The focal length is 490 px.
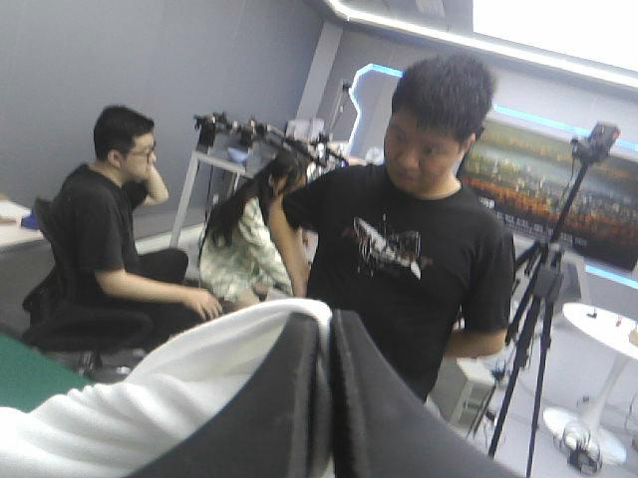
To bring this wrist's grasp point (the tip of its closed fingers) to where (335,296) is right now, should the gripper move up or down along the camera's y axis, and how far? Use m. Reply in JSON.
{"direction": "down", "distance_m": 0.143}

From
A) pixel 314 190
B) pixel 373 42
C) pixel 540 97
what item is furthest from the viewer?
pixel 373 42

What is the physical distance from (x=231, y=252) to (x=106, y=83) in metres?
1.493

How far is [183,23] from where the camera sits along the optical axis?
3521mm

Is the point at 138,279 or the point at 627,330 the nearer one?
the point at 138,279

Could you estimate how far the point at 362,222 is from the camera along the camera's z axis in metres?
1.026

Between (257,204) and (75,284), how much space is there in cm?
78.1

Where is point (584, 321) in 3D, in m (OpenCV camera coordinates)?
(1.379, 0.547, 2.570)

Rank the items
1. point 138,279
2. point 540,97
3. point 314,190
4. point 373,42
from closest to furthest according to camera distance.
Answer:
point 314,190
point 138,279
point 540,97
point 373,42

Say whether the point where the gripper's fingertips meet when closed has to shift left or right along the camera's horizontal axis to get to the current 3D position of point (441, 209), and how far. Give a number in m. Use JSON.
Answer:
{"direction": "right", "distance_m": 0.243}

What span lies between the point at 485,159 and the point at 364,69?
71.44 inches

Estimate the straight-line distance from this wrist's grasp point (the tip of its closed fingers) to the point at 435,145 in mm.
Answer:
780

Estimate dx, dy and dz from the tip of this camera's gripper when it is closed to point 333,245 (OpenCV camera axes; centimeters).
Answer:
(3.2, 3.3, 95.0)

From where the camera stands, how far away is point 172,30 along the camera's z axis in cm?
343.8

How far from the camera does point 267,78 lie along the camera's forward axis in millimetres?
4939

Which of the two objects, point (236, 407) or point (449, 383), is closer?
point (236, 407)

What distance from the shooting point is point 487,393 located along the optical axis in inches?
95.87

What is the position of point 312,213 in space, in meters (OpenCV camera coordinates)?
(-0.013, -0.005, 1.175)

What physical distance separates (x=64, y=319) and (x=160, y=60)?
7.155 feet

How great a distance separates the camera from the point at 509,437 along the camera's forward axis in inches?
98.36

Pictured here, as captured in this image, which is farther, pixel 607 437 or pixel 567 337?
pixel 567 337

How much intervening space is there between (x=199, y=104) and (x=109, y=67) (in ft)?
3.373

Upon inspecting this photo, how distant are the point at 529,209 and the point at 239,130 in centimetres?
287.9

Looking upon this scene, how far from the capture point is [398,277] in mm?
992

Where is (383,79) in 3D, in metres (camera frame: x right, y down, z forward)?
(0.745, -1.559, 5.628)

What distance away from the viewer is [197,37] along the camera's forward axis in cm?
371.4

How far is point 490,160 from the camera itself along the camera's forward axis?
15.722 feet
